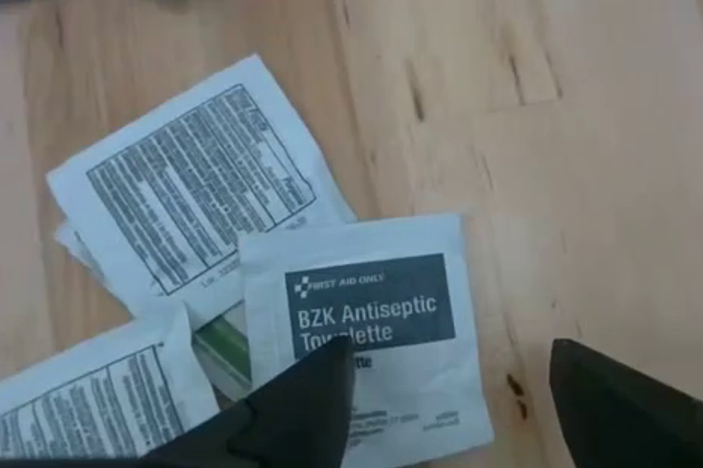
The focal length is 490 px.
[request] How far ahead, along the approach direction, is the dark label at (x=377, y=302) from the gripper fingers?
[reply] 0.4 in.
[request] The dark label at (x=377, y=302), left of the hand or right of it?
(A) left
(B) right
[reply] A
